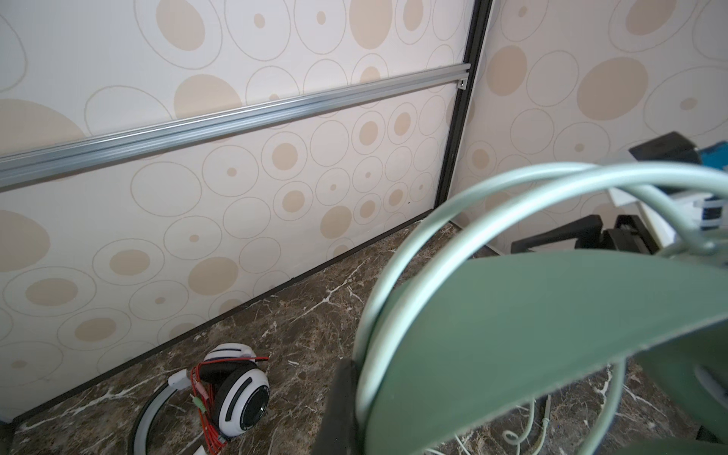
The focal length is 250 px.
Between the white headphones @ (x=236, y=393) and point (x=482, y=39), the one closer to the camera is the white headphones @ (x=236, y=393).
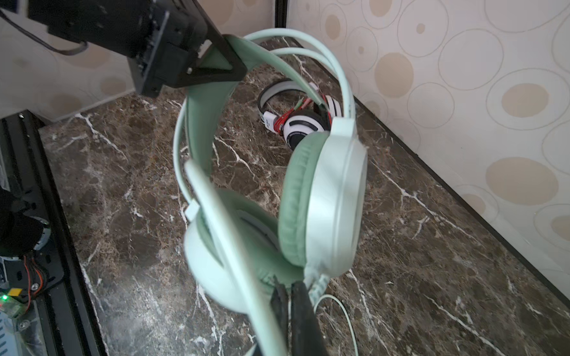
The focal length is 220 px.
Between point (x=257, y=291) and point (x=135, y=203), the one closer to the camera is point (x=257, y=291).
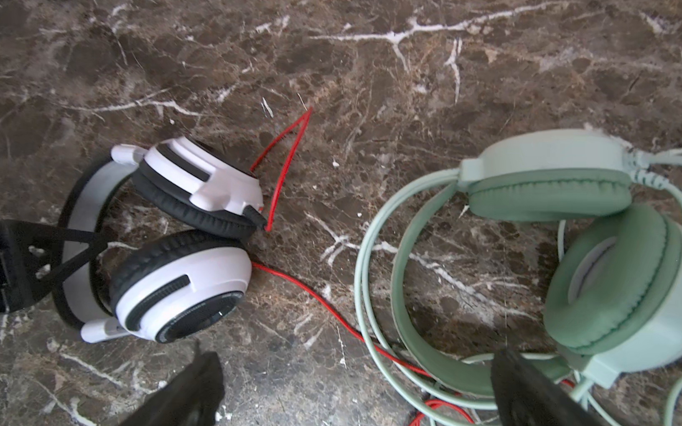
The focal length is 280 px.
Between point (x=155, y=127) and the mint-green headset @ (x=588, y=239), the one closer to the camera is the mint-green headset @ (x=588, y=239).
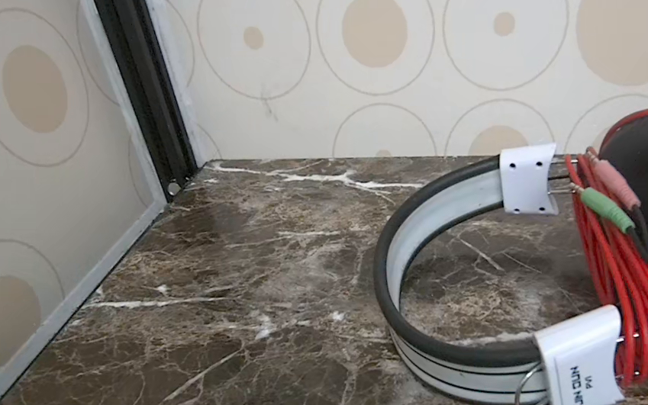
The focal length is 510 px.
Between point (x=147, y=194) and point (x=503, y=162), the one closer to the camera is point (x=503, y=162).
